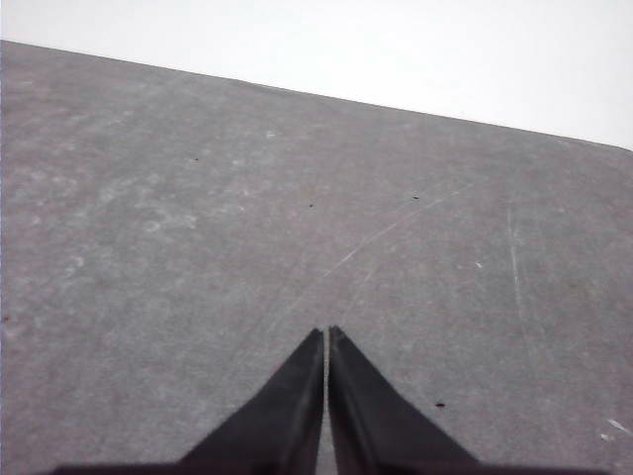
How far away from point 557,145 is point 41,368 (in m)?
0.679

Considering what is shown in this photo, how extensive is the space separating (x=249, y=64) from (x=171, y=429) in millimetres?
590

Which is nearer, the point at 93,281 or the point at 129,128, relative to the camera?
the point at 93,281

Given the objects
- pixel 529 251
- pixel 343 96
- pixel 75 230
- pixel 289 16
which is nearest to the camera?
pixel 75 230

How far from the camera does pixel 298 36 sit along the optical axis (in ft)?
2.163

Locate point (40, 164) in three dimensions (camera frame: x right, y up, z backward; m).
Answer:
(-0.255, 0.064, -0.402)

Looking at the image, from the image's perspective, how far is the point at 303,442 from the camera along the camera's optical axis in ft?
0.255

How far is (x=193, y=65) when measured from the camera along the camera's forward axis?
693 millimetres

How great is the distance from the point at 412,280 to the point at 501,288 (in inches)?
2.81

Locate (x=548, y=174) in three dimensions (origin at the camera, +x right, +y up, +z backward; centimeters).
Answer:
(27.8, 7.7, -56.1)

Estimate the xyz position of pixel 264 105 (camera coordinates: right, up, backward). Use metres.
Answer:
(-0.084, 0.181, -0.619)

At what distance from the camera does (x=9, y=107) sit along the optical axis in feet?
1.619

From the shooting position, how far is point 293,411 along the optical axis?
0.081m

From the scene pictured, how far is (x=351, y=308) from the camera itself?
12.03 inches

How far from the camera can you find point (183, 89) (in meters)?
0.625

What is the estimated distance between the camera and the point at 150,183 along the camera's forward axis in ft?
1.323

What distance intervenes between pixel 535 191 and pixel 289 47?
1.324 ft

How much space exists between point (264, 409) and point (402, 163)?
0.469 metres

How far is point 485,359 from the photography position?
0.284 m

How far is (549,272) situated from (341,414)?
0.342 meters

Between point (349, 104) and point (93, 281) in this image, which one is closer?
point (93, 281)

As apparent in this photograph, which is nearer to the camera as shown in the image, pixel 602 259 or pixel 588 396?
pixel 588 396

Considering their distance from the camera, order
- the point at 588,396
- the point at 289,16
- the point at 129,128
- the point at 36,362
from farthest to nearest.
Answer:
the point at 289,16, the point at 129,128, the point at 588,396, the point at 36,362
